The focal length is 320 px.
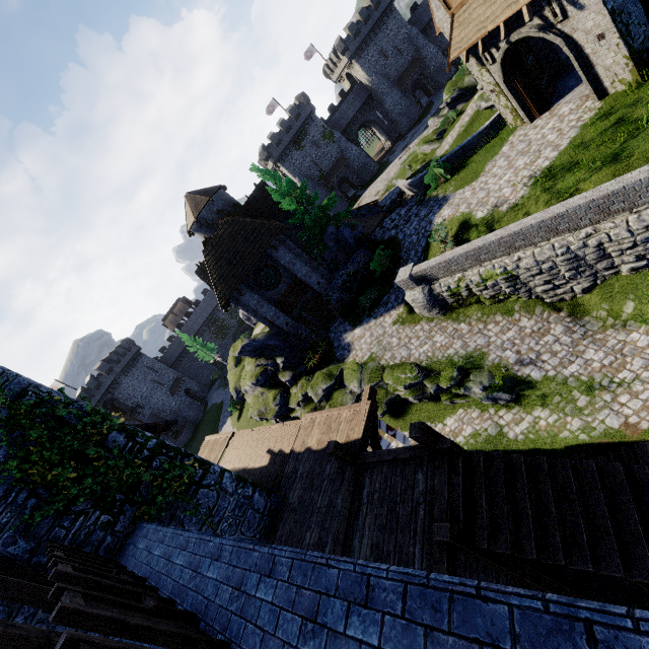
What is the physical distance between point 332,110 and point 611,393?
65026mm

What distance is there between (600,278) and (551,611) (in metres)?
14.0

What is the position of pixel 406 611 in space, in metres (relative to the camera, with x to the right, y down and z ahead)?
(0.56, 1.98, 2.24)

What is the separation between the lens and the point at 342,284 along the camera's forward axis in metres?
23.8

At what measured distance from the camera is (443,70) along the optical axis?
54156 millimetres

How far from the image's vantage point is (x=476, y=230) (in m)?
14.5

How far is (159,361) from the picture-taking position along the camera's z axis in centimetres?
6388

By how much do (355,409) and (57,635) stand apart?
8.18 metres

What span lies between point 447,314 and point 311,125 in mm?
49703

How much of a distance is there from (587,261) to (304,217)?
17.7 metres

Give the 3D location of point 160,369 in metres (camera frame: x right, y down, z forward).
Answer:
(-29.43, 8.11, 58.31)

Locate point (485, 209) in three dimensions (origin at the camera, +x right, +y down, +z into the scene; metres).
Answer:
(7.42, -5.31, 14.98)

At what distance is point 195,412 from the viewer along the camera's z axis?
53.8m

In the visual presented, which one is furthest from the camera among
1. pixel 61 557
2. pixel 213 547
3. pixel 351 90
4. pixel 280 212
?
pixel 351 90

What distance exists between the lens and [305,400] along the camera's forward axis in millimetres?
22469

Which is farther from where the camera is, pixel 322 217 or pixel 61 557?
pixel 322 217

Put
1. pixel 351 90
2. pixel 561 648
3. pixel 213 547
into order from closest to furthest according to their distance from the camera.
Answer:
pixel 561 648
pixel 213 547
pixel 351 90

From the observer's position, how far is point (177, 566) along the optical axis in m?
5.45

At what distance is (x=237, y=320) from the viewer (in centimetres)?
6144

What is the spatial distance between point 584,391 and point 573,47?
12468 mm

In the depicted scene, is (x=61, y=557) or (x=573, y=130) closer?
(x=61, y=557)

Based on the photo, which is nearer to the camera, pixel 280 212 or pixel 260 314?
pixel 260 314

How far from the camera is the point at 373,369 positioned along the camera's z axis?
18.7 meters
